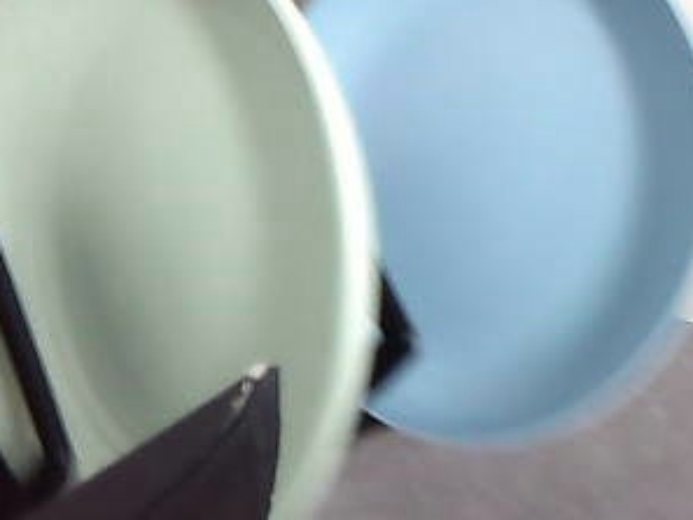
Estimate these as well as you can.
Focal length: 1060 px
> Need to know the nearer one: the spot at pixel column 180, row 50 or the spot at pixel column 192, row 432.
The spot at pixel column 192, row 432
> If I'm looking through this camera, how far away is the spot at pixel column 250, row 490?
Around 0.12 m
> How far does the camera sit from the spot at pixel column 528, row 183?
Around 0.40 m
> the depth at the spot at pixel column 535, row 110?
Around 0.40 m
